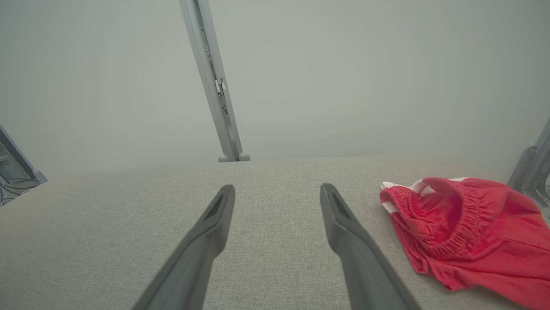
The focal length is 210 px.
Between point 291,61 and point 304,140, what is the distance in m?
0.251

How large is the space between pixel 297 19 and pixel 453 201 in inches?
21.08

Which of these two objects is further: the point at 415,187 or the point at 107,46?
the point at 107,46

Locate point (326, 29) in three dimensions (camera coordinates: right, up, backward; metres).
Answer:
(0.138, 0.327, -0.553)

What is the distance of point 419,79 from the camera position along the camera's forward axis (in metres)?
0.576

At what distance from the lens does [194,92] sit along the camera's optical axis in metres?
0.679

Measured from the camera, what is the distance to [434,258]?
0.205 m

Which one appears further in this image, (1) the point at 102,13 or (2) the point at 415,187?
(1) the point at 102,13

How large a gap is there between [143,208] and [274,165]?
245 mm

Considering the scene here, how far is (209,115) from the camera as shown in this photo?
71.3 centimetres

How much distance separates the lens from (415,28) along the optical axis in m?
0.521

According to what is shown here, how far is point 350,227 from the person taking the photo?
79 millimetres

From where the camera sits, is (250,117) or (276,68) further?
(250,117)

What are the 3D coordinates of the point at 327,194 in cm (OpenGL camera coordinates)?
(2.4, -1.8, -9.6)

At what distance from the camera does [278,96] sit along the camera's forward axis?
66.1 cm

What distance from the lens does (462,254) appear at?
0.192 metres

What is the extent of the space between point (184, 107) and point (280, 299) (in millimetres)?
661
